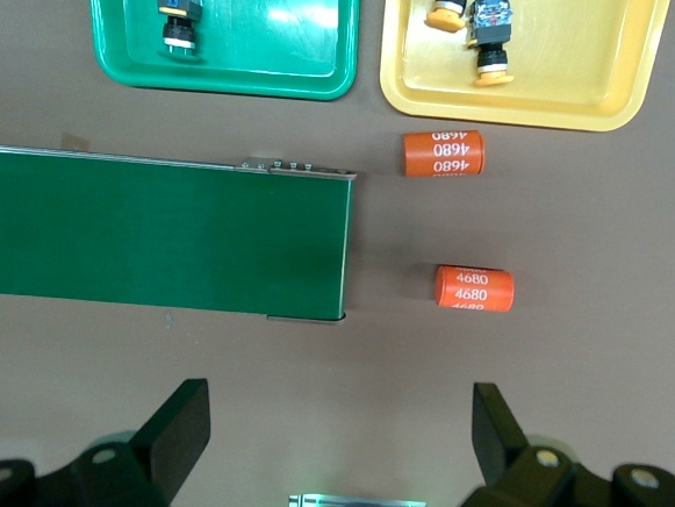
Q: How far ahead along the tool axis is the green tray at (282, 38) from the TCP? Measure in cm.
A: 31.7 centimetres
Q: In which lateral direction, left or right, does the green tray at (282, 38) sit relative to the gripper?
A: left
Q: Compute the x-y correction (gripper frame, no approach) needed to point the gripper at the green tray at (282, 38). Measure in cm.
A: left by 7.9 centimetres, then up by 21.8 centimetres
